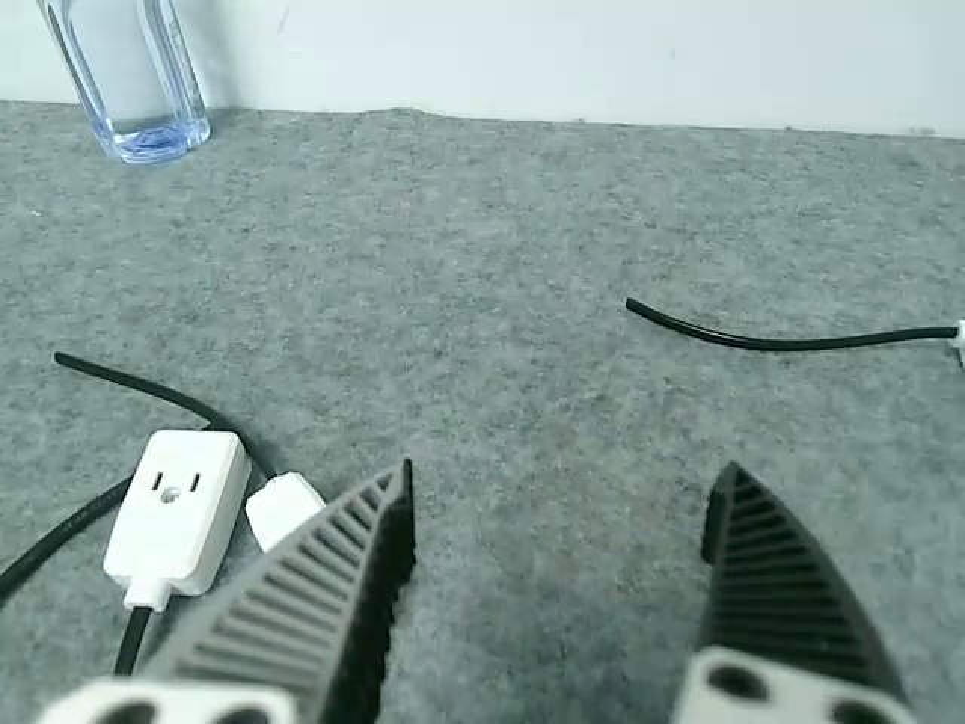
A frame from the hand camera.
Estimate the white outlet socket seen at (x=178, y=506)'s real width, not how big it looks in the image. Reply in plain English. The breadth of the white outlet socket seen at (x=178, y=506) is about 3.4 cm.
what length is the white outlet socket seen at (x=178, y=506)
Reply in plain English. The longest measurement of the white outlet socket seen at (x=178, y=506) is around 5.7 cm.
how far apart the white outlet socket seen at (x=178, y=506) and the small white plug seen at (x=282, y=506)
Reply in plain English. distance from the white outlet socket seen at (x=178, y=506) to the small white plug seen at (x=282, y=506) is roughly 3.7 cm
